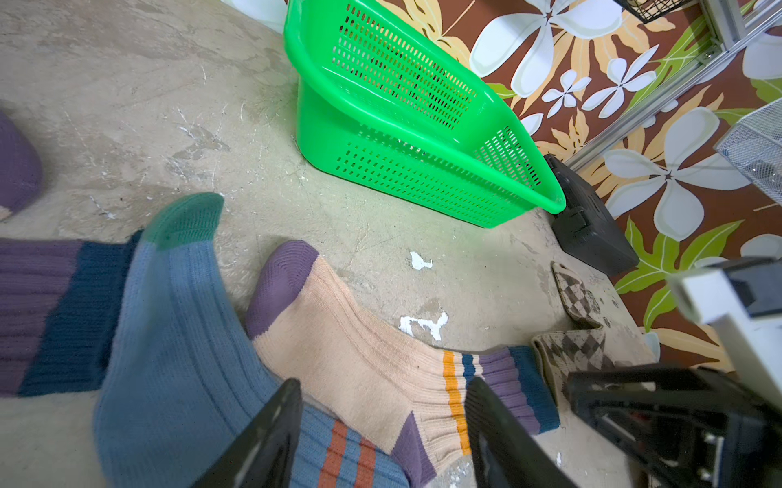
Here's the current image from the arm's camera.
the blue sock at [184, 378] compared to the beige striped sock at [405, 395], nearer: the blue sock
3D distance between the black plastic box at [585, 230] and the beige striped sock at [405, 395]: 47.5 cm
